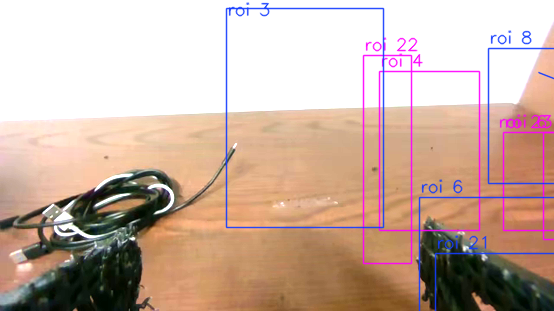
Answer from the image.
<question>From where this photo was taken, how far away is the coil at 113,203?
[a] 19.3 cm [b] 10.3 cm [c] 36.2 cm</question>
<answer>c</answer>
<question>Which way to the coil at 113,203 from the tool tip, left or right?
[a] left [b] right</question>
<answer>a</answer>
